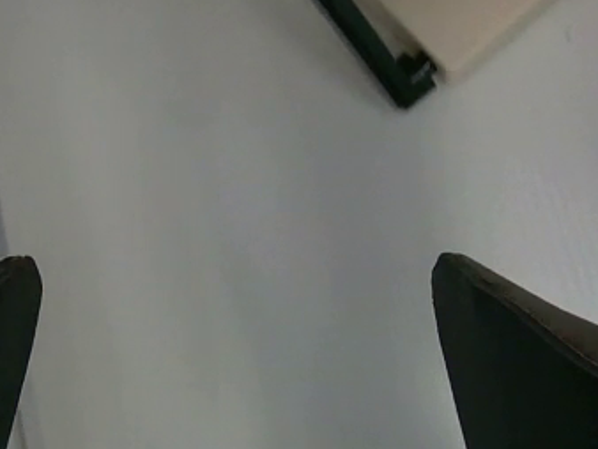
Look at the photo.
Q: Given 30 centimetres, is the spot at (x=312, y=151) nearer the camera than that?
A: Nope
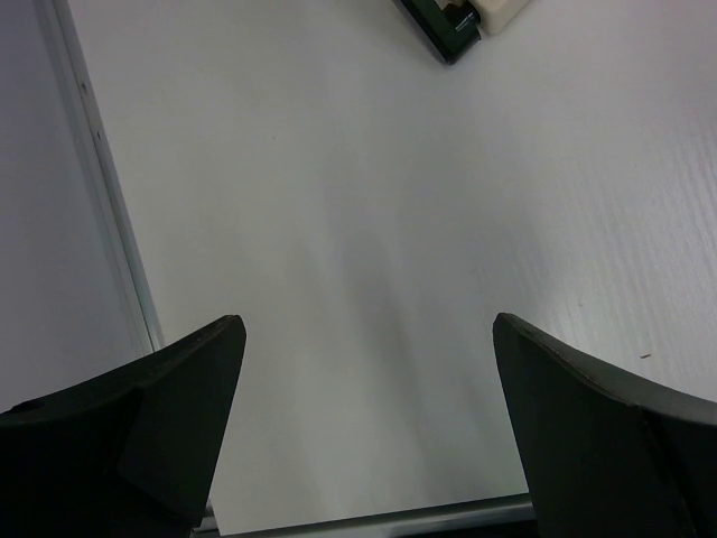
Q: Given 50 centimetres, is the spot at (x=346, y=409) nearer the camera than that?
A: Yep
